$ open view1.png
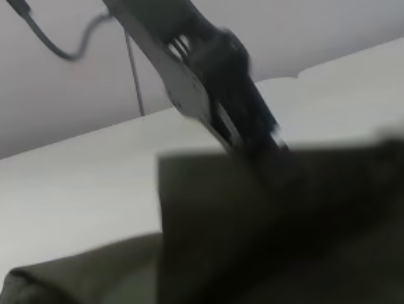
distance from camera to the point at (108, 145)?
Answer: about 31.6 inches
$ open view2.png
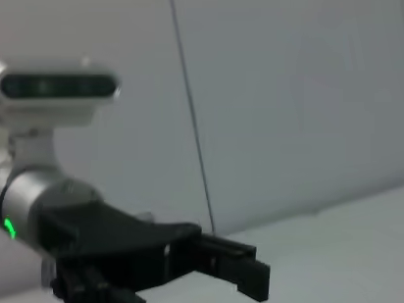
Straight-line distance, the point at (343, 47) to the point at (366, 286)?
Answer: about 17.8 inches
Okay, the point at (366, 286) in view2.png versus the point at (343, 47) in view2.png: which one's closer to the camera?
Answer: the point at (366, 286) in view2.png
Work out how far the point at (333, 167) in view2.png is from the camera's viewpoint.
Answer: about 39.1 inches
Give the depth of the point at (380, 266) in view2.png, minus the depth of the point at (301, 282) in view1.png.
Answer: 8.1 inches
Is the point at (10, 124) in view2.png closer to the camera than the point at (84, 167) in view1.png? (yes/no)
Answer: yes
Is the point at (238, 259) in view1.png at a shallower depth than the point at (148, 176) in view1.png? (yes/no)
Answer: yes
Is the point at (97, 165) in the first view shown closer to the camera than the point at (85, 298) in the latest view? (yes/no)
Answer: no
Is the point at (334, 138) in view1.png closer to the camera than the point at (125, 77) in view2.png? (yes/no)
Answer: yes
